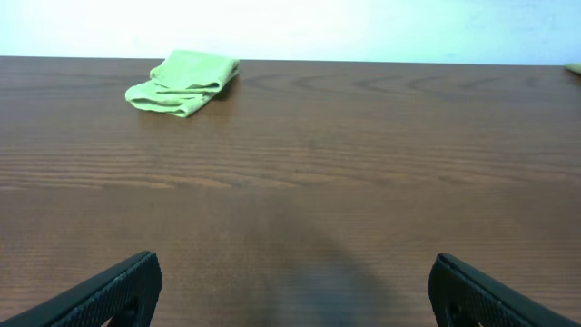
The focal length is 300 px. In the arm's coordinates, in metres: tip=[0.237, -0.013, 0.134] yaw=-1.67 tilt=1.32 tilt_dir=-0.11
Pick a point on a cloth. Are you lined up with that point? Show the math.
Cloth: at (192, 75)
Going straight down, the gripper lands: below the image
Offset right in the image: about -0.150 m
Offset up in the image: about 0.382 m
Image right, in the arm's axes = (cos(yaw), sin(yaw)) = (cos(-1.67), sin(-1.67)) = (-0.099, -0.995)
Image up, in the arm's axes = (-sin(yaw), cos(yaw)) = (0.995, -0.099)
Move = offset right * image right + offset up * image up = -0.150 * (-0.099, -0.995) + 0.382 * (0.995, -0.099) = (0.395, 0.111) m
New position = tip + move = (0.237, -0.013) + (0.395, 0.111) = (0.632, 0.098) m
Distance to move = sqrt(0.395^2 + 0.111^2) = 0.410 m
Lined up (within 0.02 m)? 0.410 >= 0.02, so no
